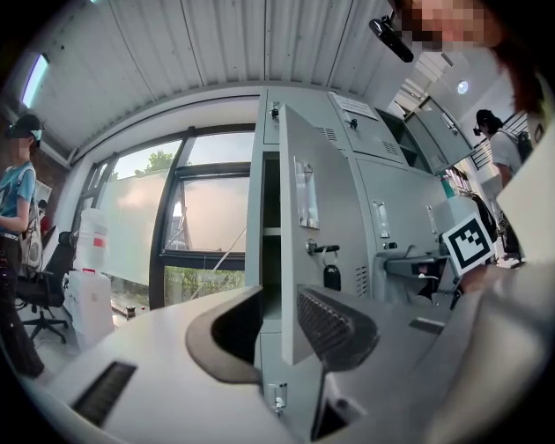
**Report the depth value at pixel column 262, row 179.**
Roughly 0.323m.

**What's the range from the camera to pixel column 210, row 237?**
Roughly 1.068m.

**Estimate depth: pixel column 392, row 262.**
Roughly 0.200m.

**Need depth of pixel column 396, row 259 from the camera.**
Roughly 0.196m.

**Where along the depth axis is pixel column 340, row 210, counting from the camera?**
Roughly 0.238m.

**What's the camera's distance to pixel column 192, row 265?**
Roughly 0.881m.

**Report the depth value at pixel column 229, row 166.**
Roughly 1.130m.

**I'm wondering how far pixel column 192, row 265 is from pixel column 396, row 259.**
Roughly 1.138m.

